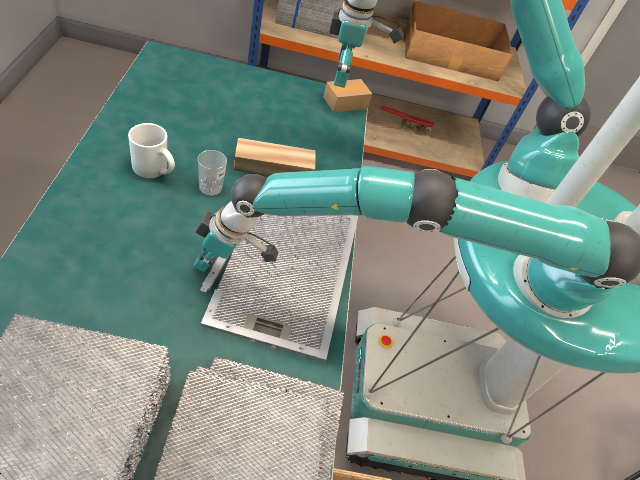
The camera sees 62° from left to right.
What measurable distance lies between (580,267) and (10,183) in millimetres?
2054

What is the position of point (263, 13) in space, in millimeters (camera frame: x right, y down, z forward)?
(-241, -967, 2258)

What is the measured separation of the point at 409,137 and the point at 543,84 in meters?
1.538

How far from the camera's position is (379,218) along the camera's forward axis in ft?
2.603

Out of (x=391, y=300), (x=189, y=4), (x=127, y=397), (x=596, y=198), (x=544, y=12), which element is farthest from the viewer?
(x=189, y=4)

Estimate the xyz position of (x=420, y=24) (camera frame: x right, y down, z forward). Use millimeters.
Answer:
(458, -981, 2408)

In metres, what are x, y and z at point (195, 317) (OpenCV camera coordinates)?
(-0.232, 0.144, 0.985)

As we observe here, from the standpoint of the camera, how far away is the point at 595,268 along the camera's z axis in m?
0.831

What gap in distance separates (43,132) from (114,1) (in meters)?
0.795

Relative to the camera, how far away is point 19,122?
2.289 metres

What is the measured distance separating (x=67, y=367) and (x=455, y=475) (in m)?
1.275

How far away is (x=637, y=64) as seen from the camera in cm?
252.9

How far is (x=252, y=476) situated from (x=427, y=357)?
3.267ft

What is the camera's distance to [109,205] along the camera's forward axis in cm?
111.5

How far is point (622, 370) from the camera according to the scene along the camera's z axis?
1008mm

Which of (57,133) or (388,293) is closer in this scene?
(388,293)

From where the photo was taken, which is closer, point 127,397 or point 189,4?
point 127,397

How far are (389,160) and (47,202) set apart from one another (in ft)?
5.950

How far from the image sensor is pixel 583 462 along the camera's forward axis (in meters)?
1.788

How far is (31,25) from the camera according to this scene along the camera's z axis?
247.3cm

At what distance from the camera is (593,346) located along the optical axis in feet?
3.218

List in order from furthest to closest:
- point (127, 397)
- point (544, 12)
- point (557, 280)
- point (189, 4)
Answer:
point (189, 4) > point (544, 12) > point (557, 280) > point (127, 397)

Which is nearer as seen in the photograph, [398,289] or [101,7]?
[398,289]
